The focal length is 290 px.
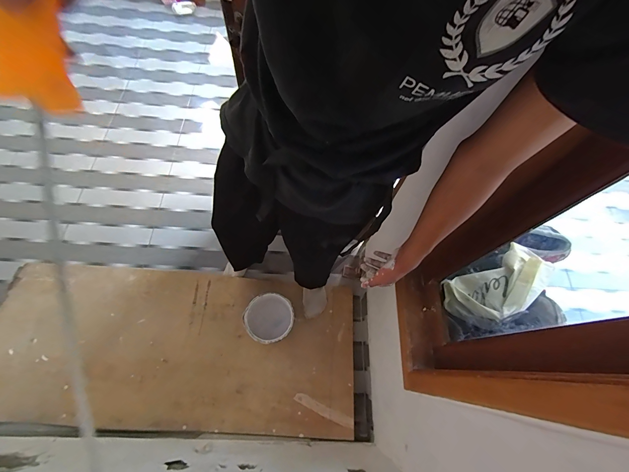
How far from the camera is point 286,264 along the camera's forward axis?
4.958 feet

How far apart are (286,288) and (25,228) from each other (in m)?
1.363

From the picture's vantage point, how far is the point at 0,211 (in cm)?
151.9

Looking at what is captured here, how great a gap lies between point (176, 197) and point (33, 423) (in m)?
1.122

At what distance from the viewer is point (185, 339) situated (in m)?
1.265

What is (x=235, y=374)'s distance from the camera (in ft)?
4.091

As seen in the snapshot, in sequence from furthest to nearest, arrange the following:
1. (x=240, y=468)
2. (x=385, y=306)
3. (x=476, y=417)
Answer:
1. (x=385, y=306)
2. (x=240, y=468)
3. (x=476, y=417)

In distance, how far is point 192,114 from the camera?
1.916 m

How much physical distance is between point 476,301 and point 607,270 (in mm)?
1583

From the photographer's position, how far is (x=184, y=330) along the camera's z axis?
4.198ft

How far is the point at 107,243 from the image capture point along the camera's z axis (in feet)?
4.856

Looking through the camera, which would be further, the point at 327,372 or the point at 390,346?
the point at 327,372

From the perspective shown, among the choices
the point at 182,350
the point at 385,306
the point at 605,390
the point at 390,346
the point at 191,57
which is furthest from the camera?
the point at 191,57

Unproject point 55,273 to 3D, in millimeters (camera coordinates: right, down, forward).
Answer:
(-1237, 181, 1382)

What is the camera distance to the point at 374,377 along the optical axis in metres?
1.114

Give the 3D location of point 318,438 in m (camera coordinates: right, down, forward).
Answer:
(0.017, 0.791, 1.132)

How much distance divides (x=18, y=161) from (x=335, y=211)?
213.7cm

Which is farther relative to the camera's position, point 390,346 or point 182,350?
point 182,350

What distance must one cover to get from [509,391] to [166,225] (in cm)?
157.0

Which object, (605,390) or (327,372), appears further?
(327,372)

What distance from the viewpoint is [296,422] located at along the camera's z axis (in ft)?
3.871

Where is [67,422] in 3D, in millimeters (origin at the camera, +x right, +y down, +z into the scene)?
(-983, 742, 1154)
